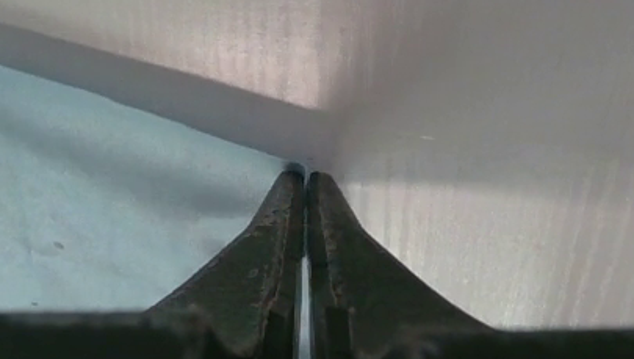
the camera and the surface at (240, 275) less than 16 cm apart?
Yes.
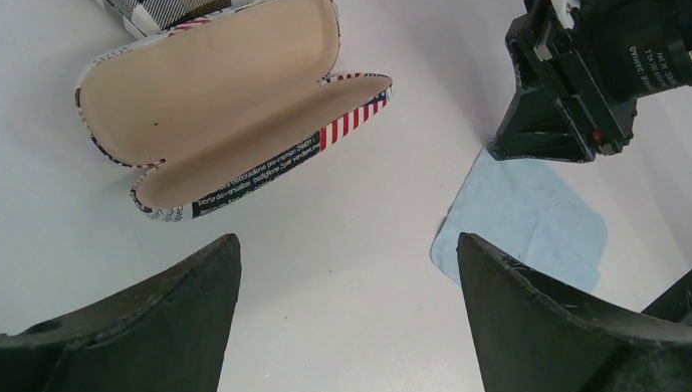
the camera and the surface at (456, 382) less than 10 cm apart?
No.
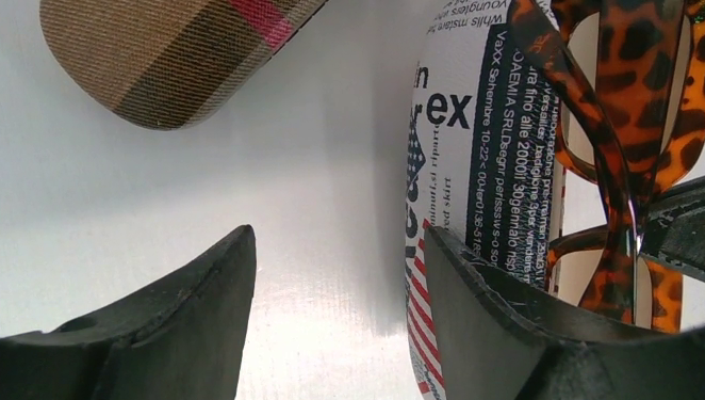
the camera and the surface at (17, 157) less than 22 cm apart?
Yes.
